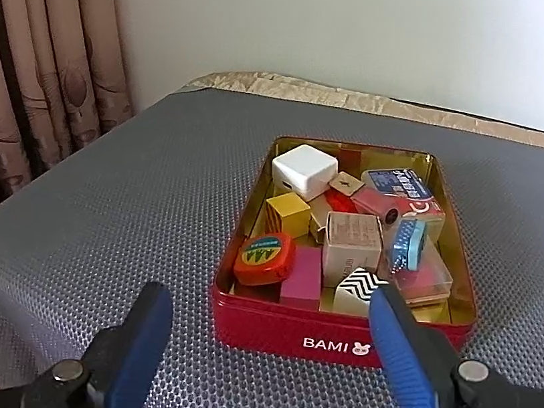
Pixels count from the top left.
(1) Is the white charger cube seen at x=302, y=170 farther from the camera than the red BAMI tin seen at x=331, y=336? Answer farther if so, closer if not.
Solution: Farther
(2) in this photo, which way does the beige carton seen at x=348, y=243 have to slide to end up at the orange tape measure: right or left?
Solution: Left
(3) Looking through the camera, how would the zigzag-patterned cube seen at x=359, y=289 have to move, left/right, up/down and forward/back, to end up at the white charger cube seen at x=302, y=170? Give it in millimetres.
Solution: Left: 33 millimeters, up: 87 millimeters and forward: 106 millimeters
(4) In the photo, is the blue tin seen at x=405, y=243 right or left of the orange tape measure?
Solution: Right
